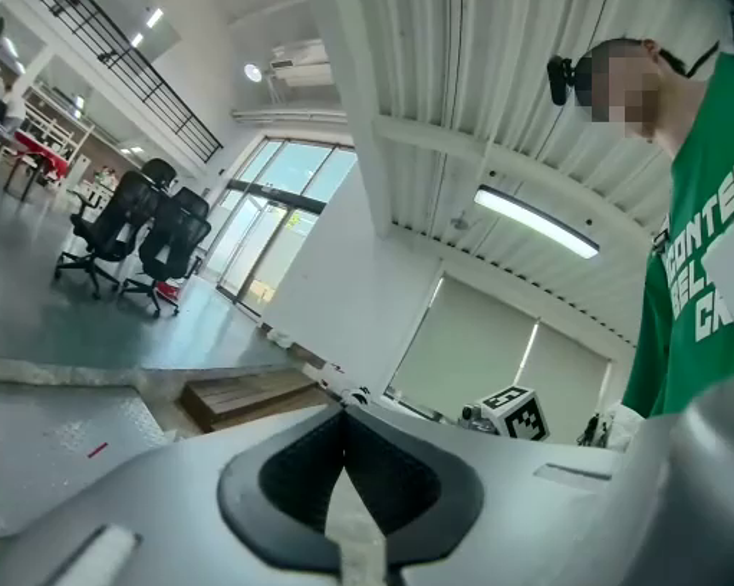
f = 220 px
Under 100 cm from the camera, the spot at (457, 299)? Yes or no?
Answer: no
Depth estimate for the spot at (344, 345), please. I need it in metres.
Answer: 3.237 m
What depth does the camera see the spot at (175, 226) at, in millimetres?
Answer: 1390 mm
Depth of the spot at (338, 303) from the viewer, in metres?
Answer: 3.410 m
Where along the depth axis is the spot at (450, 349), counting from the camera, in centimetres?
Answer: 316.2 cm
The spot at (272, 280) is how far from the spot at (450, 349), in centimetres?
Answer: 344.4 cm
